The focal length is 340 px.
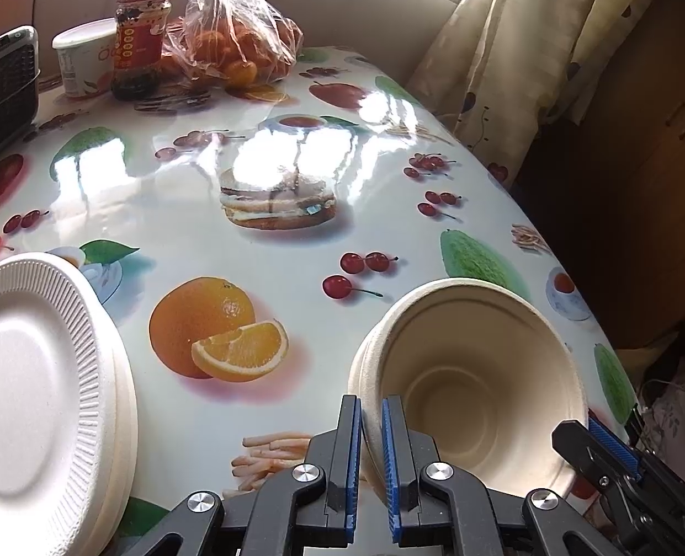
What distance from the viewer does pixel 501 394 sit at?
176 millimetres

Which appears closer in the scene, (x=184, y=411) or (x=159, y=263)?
(x=184, y=411)

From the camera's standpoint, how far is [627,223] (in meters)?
0.68

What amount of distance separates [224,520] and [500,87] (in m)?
0.66

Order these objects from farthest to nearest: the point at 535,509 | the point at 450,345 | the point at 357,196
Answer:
1. the point at 357,196
2. the point at 450,345
3. the point at 535,509

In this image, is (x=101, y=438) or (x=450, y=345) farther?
(x=450, y=345)

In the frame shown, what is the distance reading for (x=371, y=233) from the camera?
26.9 cm

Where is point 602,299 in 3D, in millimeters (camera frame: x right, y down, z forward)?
(753, 40, 777)

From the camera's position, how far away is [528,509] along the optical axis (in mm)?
55

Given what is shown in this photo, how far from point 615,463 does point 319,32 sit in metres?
0.75

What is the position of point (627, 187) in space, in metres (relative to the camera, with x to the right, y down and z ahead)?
(0.768, -0.282, 0.664)

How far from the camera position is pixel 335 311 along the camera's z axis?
0.707 feet

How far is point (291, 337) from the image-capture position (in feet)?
0.64

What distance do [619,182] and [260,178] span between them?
3.101 ft

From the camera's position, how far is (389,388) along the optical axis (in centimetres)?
15.4

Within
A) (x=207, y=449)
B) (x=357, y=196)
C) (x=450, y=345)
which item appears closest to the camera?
(x=207, y=449)

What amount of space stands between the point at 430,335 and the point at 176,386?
0.14m

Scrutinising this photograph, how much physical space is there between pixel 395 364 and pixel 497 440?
3.23 inches

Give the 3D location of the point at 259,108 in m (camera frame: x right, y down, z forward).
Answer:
(-0.096, -0.193, 0.343)

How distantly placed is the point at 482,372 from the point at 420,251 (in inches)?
4.84

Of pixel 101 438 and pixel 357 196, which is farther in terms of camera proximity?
pixel 357 196

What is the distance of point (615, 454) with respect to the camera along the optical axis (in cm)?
10.8

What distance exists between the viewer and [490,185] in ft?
1.24
